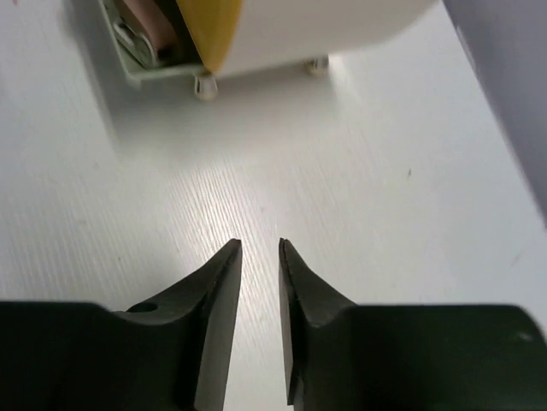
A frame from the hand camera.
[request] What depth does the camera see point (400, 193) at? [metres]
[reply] Approx. 0.366 metres.
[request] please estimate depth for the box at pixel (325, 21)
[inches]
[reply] Approx. 8.4 inches.
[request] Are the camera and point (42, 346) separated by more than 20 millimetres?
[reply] Yep.
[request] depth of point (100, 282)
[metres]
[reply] Approx. 0.263 metres.
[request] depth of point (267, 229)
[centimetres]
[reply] Approx. 31.3 centimetres.
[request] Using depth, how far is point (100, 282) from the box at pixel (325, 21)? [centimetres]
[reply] Approx. 25.1 centimetres.
